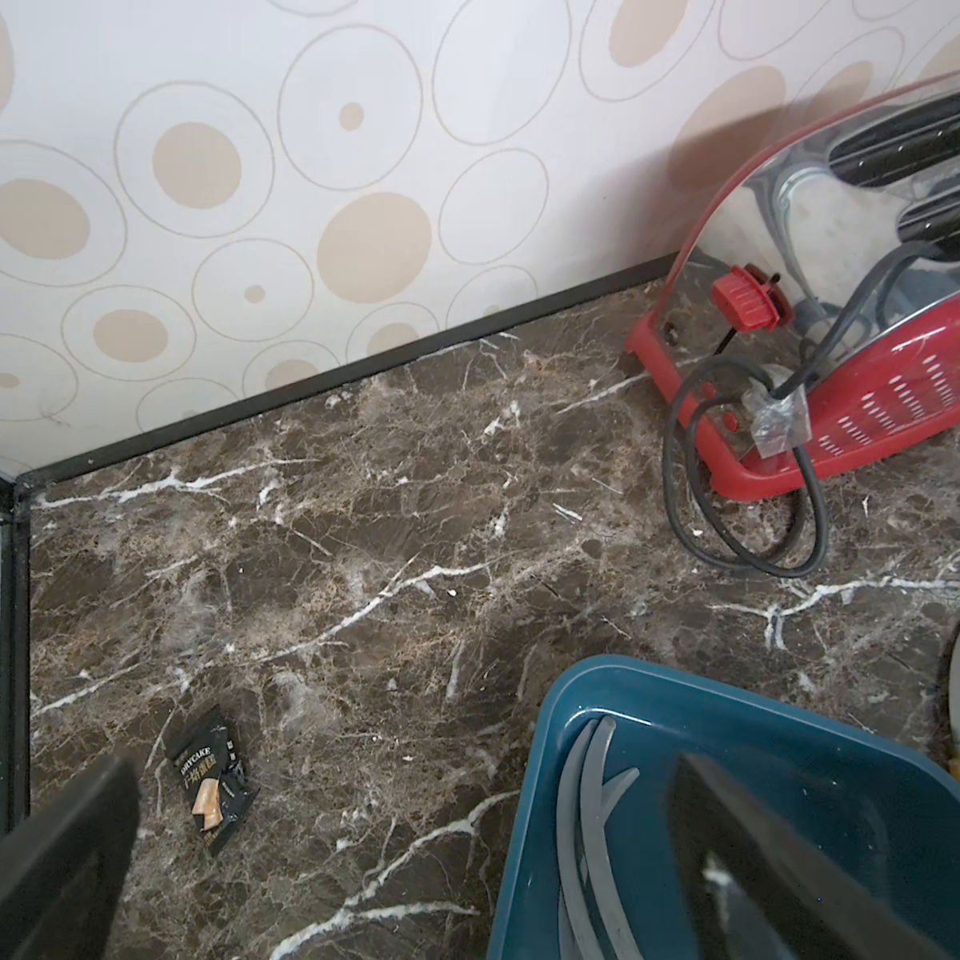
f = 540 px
Operator: Please say if the red polka-dot toaster is on the left or right of the tool.
Robot: Right
Operator: image from the wrist: is it up or down to get on the red polka-dot toaster
Robot: Up
Operator: Side offset from my fingertips to the small black wrapper?
Robot: Left 144 mm
Operator: depth from camera for the small black wrapper
Robot: 391 mm
